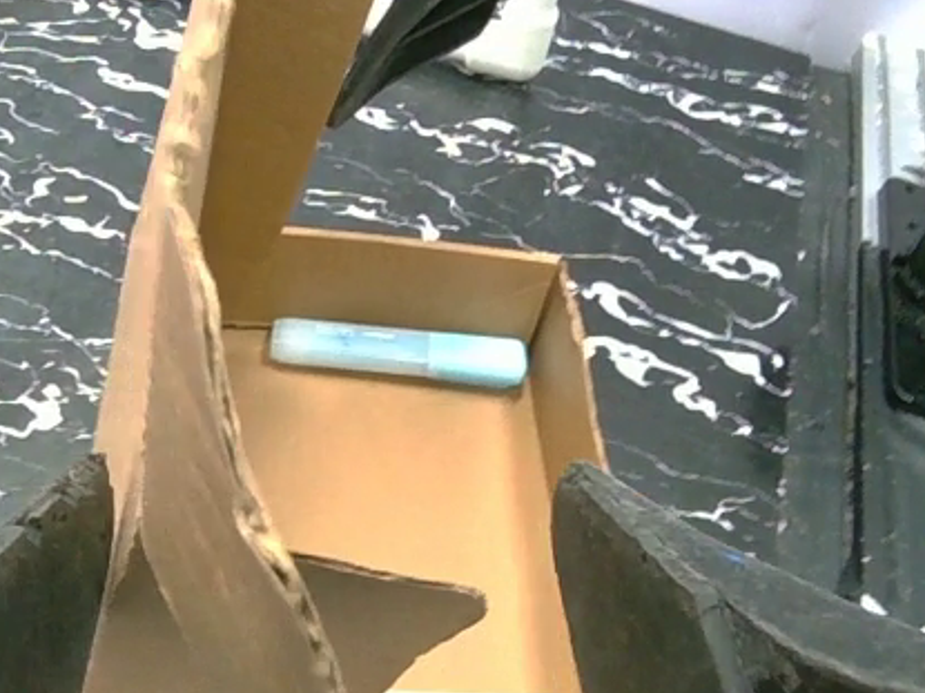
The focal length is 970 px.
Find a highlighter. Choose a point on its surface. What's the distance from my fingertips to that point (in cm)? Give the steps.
Where the fingertips would meet: pixel (328, 474), depth ≈ 14.9 cm
Highlighter: pixel (317, 344), depth ≈ 44.2 cm
Forward = object depth − fingertip depth = 44.2 − 14.9 = 29.3 cm
Right of the fingertips ≈ -1.0 cm
Down from the fingertips ≈ -2.4 cm
Straight-line distance = √(forward² + right² + down²) = √(29.3² + (-1.0)² + (-2.4)²) = 29.4 cm
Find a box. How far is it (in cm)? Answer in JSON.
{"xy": [384, 462], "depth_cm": 42.1}
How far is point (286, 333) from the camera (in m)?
0.44
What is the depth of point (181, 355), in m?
0.11
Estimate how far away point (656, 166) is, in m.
0.60
